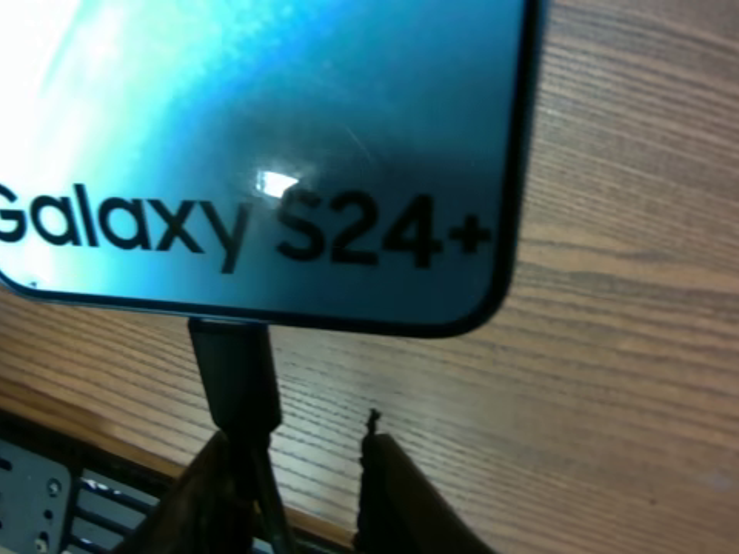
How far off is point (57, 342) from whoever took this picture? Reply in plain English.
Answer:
The distance from the camera to point (57, 342) is 10.9 inches.
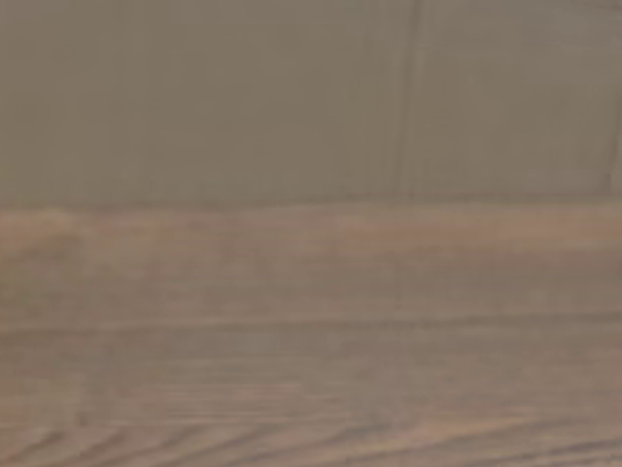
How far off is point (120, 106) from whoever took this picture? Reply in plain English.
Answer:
The distance from the camera to point (120, 106) is 23.5 inches.
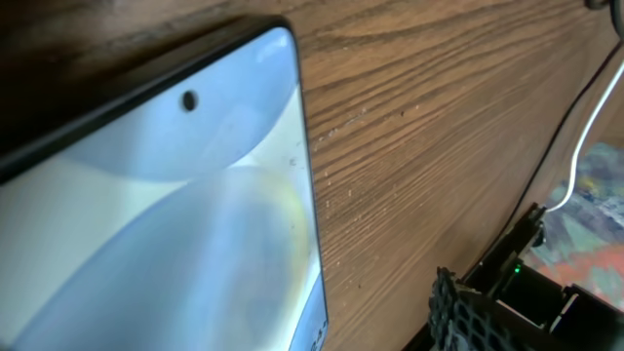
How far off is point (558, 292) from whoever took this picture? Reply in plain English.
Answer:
The distance from the camera to point (558, 292) is 14.9 inches.
